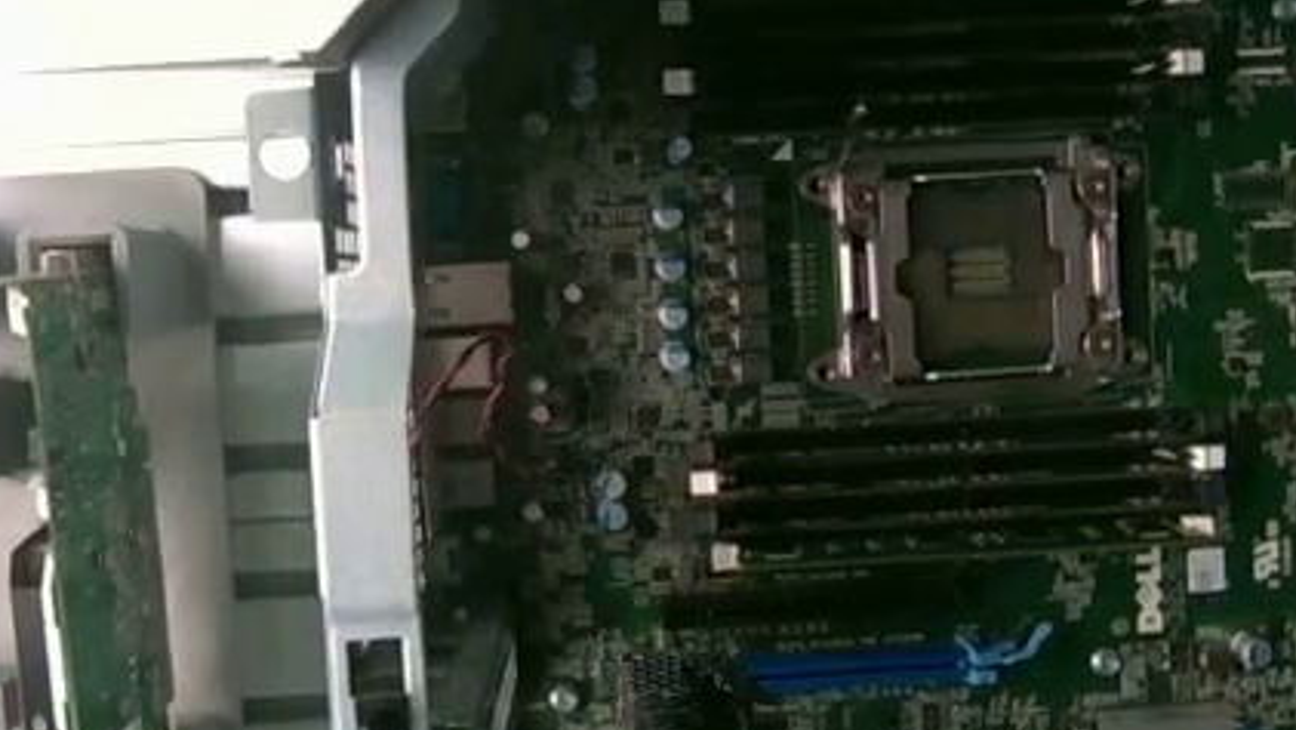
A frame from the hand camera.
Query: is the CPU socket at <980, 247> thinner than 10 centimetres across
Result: Yes.
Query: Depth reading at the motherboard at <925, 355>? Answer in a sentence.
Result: In camera coordinates, the motherboard at <925, 355> has a depth of 36.0 centimetres.
